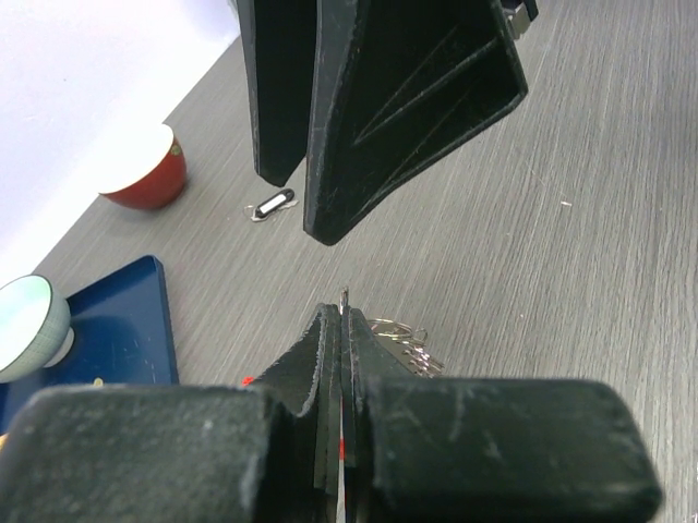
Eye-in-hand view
Estimate the camera's range to the red bowl. It's 47.8 cm away.
Give your best guess for how wide the red bowl is. It's about 10.2 cm across.
